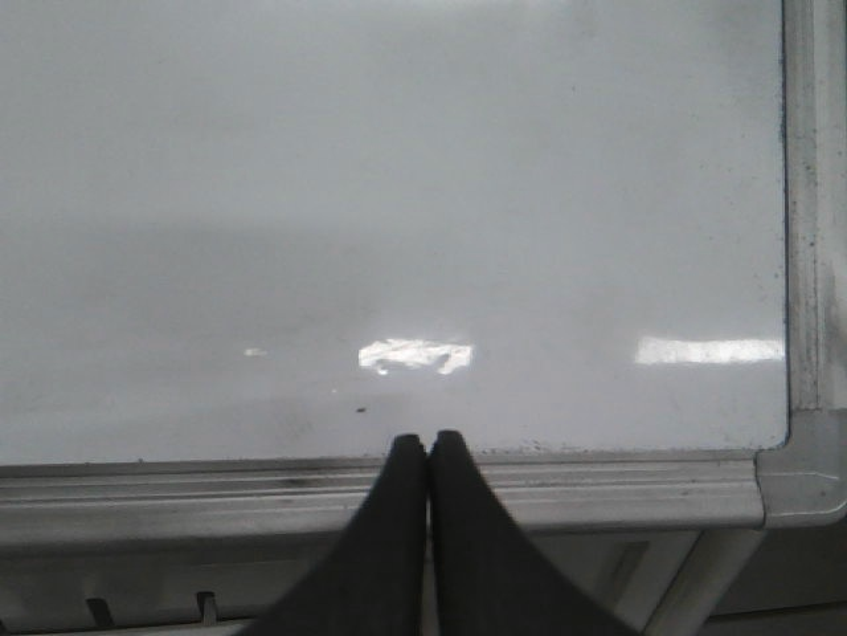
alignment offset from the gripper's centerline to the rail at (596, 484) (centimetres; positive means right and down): 4.4, 3.3
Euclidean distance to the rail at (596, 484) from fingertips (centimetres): 7.0
